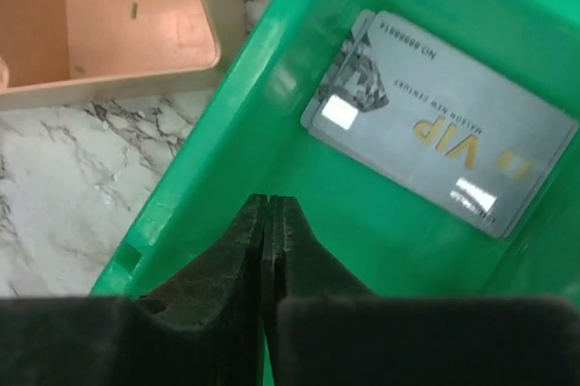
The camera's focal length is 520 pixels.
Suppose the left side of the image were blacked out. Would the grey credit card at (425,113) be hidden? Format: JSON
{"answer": "no"}
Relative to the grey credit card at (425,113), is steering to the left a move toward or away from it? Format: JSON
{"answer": "away from"}
